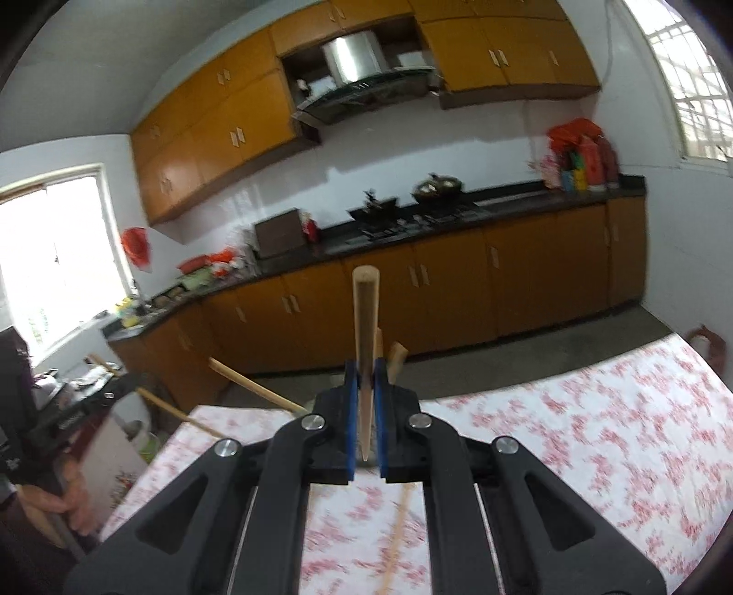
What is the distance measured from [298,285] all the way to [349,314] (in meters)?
0.330

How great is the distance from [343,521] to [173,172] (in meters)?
2.347

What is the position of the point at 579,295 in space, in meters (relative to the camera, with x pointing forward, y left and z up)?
(1.278, -1.230, 0.017)

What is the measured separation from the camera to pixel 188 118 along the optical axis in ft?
4.750

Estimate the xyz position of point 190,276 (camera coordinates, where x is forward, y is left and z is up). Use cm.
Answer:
(202.0, 145.7, 18.5)

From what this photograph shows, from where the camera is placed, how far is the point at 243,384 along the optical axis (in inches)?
11.80

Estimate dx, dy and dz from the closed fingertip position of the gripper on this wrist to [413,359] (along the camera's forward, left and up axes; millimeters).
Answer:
(1543, -292, -335)

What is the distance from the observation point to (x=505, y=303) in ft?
4.576

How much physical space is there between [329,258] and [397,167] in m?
0.824

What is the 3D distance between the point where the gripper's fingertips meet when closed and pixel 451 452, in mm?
70

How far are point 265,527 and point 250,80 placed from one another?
6.745 feet

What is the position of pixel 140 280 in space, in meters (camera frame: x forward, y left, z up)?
(1.749, 1.828, 0.147)

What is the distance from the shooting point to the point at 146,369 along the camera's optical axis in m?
1.346

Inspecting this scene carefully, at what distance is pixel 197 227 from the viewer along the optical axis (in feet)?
7.231

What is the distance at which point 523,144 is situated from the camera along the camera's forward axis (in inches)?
58.74

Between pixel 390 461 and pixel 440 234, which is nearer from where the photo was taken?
pixel 390 461

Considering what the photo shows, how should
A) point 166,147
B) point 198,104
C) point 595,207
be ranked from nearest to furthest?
point 595,207 → point 198,104 → point 166,147

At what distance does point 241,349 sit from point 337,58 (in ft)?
6.731

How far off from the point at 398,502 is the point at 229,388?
6.405ft

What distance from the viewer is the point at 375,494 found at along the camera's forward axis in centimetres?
32.6

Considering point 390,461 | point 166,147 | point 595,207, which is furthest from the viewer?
point 166,147

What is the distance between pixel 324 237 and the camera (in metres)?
1.995

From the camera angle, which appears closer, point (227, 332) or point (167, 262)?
point (227, 332)

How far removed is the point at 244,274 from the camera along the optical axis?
1786mm

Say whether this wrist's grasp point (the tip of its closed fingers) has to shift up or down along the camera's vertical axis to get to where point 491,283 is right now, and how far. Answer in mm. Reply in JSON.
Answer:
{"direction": "up", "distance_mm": 119}

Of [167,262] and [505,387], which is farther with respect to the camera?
[167,262]

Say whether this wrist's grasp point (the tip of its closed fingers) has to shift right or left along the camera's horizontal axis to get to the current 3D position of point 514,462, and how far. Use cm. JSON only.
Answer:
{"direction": "right", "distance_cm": 3.7}
